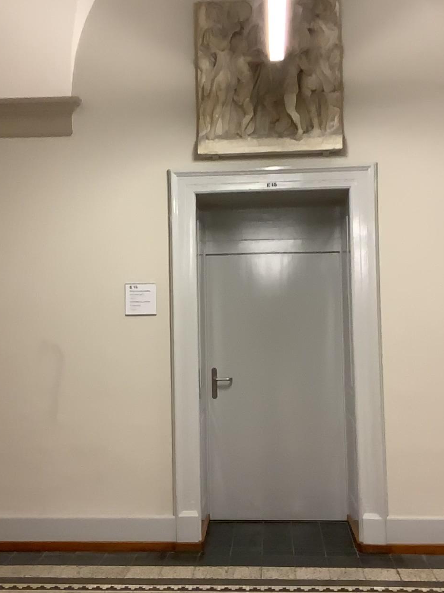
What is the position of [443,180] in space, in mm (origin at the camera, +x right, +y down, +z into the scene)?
(1453, -761, 4933)

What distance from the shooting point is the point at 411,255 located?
4.95 meters

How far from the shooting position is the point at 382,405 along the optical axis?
495cm

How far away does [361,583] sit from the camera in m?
4.28

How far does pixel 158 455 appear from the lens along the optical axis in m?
5.06

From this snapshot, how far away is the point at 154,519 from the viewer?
501cm

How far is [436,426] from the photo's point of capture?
493cm

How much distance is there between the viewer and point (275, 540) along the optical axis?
509 centimetres

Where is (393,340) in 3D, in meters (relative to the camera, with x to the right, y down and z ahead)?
(1.11, 0.29, 4.95)

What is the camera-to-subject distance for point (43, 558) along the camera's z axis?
4840 millimetres

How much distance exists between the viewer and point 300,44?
425 centimetres
